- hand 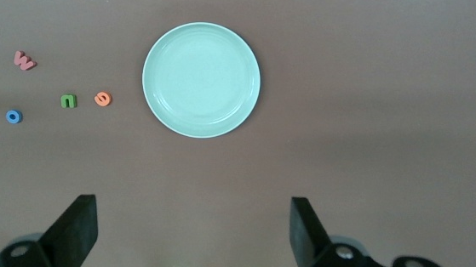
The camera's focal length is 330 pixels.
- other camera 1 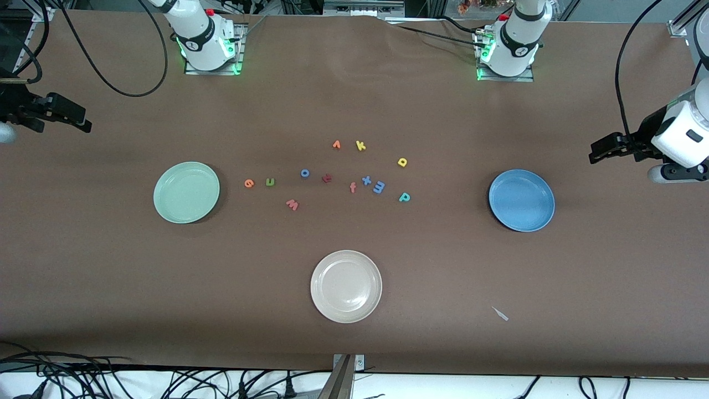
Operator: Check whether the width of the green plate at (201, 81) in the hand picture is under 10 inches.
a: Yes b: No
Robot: a
